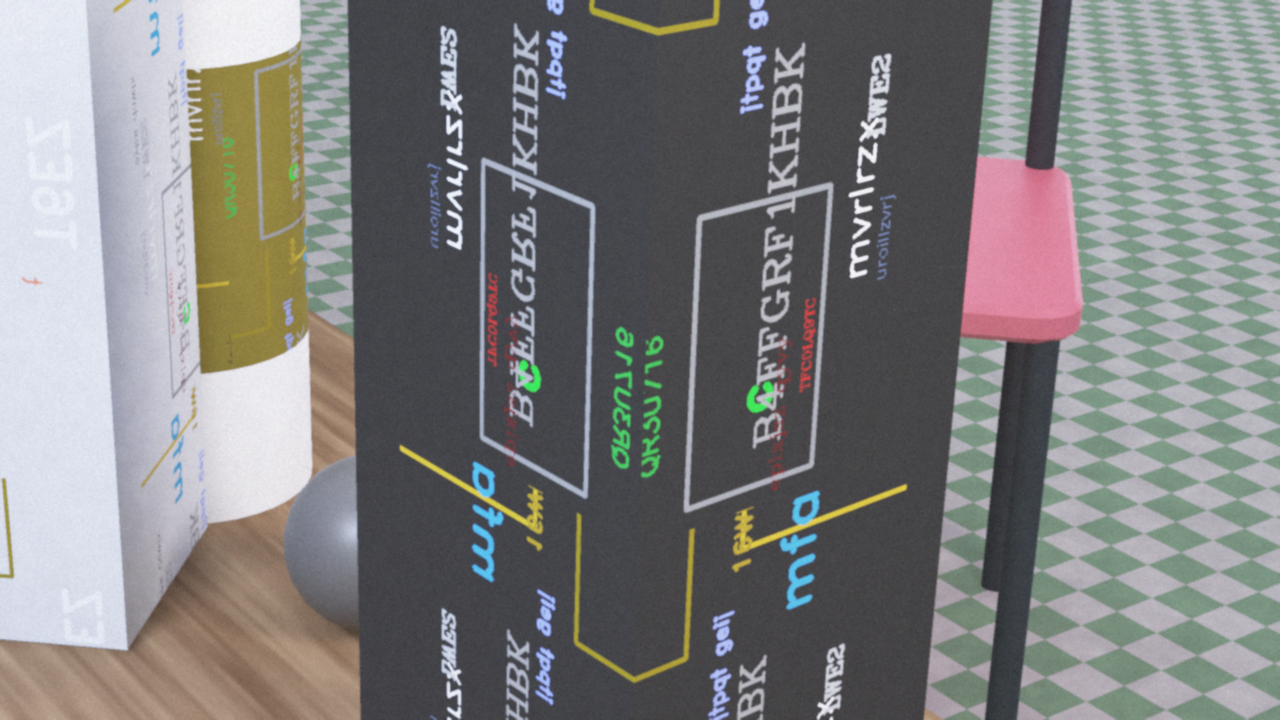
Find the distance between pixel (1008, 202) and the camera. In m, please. 2.03 m
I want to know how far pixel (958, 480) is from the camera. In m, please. 2.55 m
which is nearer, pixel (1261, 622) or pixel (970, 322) Pixel (970, 322)
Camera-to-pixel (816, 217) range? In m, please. 0.32 m
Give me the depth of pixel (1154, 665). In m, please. 2.17 m
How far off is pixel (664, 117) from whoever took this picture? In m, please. 0.29 m
